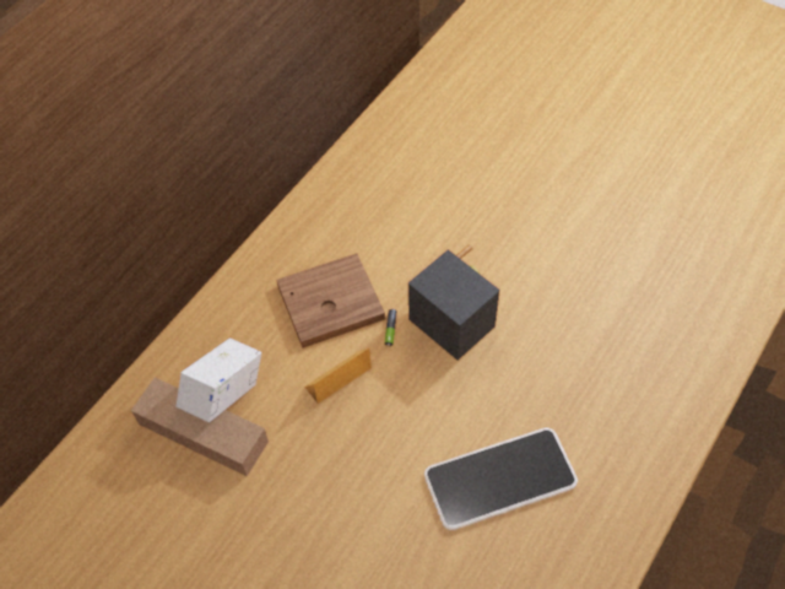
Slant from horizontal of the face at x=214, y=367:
32°
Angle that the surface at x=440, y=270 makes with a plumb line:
90°
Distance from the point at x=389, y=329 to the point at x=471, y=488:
206 mm
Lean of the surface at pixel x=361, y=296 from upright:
90°
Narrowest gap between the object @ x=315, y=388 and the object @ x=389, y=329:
28 mm
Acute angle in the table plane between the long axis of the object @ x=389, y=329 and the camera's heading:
8°
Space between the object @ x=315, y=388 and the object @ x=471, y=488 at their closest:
132 mm
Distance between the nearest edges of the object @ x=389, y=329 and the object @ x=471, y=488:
150 mm
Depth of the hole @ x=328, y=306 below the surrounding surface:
7 mm
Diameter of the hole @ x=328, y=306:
18 mm
